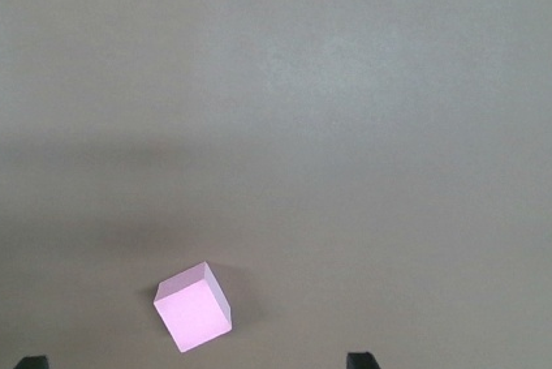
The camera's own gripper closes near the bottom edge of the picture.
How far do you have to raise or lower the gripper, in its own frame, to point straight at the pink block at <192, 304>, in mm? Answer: In gripper coordinates, the vertical correction needed to align with the pink block at <192, 304> is 111 millimeters down.
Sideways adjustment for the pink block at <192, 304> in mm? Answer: Taken left-right from the claw, the pink block at <192, 304> is located 28 millimeters left.
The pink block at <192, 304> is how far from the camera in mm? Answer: The scene depth at the pink block at <192, 304> is 516 millimeters.
